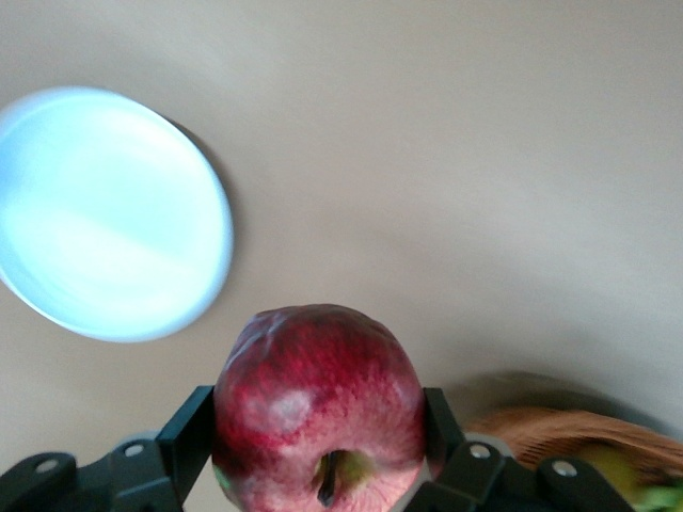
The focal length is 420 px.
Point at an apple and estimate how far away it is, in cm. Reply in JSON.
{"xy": [318, 397], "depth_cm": 11.8}
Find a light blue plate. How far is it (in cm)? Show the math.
Position in the image: (117, 221)
Endpoints: (116, 94), (116, 340)
Size in the image = 340 - 94 = 246 px
Real size ≈ 20.0 cm
Depth = focal length × real size / size in the image = 420 × 20.0 / 246 = 34.1 cm
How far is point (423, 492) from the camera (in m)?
0.09
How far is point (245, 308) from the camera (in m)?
0.37
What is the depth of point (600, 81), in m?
0.33
